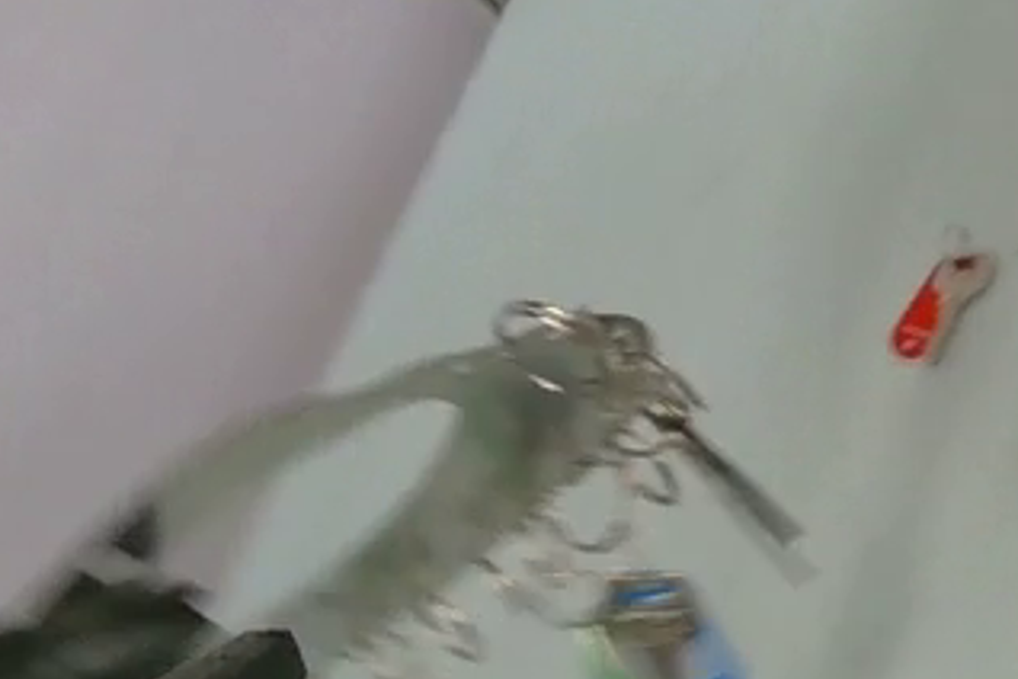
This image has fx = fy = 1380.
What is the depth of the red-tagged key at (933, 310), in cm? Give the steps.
Real size ≈ 5.1 cm
Opposite edges: (899, 357), (976, 255)
Size in pixels = √((976 − 899)² + (357 − 255)²) = 128 px
Distance = focal length × real size / size in pixels = 1380 × 5.1 / 128 = 55.0 cm
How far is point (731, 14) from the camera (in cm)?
74.7
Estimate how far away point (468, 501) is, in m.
0.28
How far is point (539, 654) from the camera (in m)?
0.62
